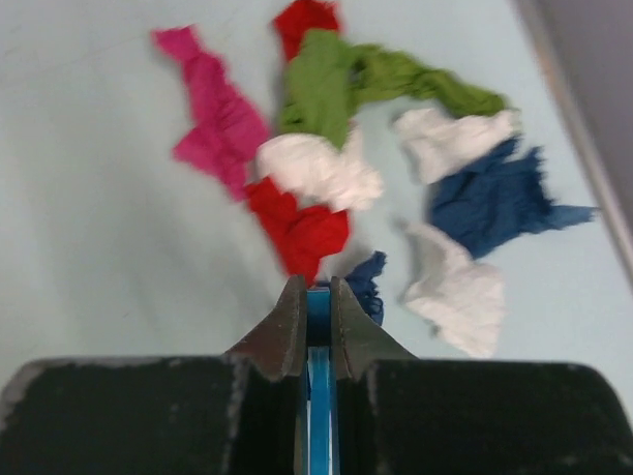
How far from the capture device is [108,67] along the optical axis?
25.8cm

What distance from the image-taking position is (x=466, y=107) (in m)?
0.286

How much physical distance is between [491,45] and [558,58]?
0.080 m

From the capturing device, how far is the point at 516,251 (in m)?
0.298

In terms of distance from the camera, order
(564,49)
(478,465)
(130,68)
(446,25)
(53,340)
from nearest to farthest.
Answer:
1. (478,465)
2. (53,340)
3. (130,68)
4. (446,25)
5. (564,49)

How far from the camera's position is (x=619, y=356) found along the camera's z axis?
12.08 inches

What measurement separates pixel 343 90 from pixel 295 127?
0.038 m

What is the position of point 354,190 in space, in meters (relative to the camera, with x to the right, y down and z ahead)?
(0.024, -0.029, 0.253)

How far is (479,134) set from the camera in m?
0.267

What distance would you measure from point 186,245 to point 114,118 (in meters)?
0.092

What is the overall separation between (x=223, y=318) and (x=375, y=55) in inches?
7.72

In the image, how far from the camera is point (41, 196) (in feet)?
0.799

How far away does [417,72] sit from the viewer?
280 millimetres

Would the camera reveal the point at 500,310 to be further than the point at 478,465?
Yes

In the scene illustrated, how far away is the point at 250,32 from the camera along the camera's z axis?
0.909ft

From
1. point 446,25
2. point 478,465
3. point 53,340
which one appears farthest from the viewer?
point 446,25

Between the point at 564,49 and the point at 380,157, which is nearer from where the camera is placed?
the point at 380,157

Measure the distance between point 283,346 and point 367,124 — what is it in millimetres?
228

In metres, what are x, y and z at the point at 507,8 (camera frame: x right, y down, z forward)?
(0.152, -0.182, 0.318)

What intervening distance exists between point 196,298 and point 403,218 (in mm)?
148

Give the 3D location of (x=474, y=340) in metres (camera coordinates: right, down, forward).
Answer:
(0.107, 0.070, 0.271)

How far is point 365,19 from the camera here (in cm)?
29.4
